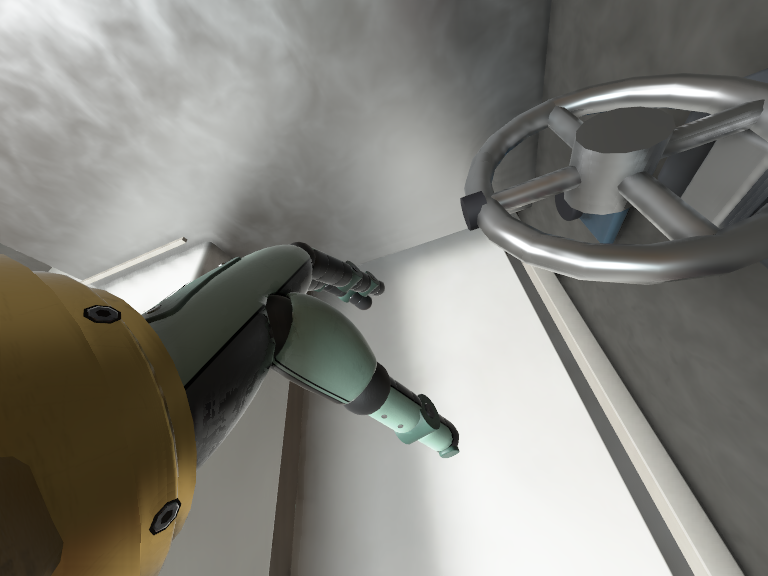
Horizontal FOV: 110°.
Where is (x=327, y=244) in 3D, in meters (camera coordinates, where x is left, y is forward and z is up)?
(0.138, 0.658, 0.106)

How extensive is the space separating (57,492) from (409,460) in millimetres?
713

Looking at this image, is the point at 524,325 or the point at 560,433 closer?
the point at 560,433

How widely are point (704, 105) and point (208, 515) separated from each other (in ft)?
2.35

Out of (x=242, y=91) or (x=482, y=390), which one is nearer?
(x=242, y=91)

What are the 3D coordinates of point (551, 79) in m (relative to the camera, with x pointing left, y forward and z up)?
(-0.254, 0.408, 0.316)

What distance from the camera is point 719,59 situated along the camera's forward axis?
0.20 metres

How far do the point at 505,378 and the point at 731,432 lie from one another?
37.2 centimetres

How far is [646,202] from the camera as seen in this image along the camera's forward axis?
11.8 cm

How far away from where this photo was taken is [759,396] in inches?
9.71

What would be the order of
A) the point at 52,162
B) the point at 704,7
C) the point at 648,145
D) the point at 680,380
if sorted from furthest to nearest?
the point at 52,162 → the point at 680,380 → the point at 704,7 → the point at 648,145

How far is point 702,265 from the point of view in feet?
0.32

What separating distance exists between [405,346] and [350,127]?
561 mm

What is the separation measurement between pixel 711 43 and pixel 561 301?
17.42 inches

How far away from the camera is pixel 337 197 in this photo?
55.7 centimetres

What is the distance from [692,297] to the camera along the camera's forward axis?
0.28m

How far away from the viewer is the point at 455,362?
70.7 cm

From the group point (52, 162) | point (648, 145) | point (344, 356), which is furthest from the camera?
point (52, 162)

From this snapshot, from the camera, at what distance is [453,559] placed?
51.1cm

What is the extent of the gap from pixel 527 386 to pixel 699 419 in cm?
30.6

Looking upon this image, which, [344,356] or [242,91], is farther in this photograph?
[242,91]

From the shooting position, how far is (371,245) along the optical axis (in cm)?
67.6

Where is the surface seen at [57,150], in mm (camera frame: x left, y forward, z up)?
(529, 436, 223)
